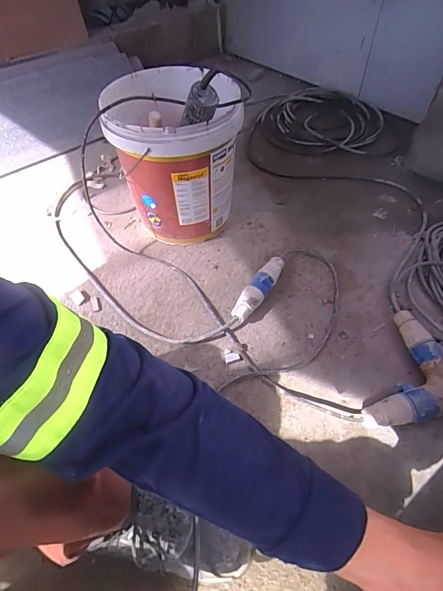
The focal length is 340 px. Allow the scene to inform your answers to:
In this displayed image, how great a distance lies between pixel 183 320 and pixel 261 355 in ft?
0.620

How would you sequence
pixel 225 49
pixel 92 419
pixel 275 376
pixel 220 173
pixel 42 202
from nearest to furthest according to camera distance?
1. pixel 92 419
2. pixel 275 376
3. pixel 220 173
4. pixel 42 202
5. pixel 225 49

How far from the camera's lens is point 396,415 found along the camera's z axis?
582 millimetres

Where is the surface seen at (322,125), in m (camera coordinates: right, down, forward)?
(0.375, -0.630, 1.273)

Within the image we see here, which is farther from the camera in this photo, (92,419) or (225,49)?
(225,49)

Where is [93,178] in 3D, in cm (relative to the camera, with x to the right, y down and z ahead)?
(-39.9, -36.3, 106.6)

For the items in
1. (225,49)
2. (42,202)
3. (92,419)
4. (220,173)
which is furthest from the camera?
(225,49)

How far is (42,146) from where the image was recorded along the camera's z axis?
114.4 cm

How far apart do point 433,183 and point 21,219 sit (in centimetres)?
123.0

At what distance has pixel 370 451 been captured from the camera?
590mm

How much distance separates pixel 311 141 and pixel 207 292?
2.337 ft

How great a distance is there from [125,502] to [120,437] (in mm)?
176

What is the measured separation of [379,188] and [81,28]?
1317mm

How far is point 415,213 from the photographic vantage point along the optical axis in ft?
3.131

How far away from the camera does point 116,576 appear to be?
0.494m

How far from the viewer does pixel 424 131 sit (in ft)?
3.482

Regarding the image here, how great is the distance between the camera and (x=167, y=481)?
0.262 metres

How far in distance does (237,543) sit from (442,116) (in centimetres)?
119.6

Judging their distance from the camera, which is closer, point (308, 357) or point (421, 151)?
point (308, 357)

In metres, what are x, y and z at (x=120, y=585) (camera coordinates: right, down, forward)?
(-0.145, 0.413, 0.488)

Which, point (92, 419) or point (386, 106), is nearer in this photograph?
point (92, 419)

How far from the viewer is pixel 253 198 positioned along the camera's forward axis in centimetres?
102.4

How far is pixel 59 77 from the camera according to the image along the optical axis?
1188 millimetres
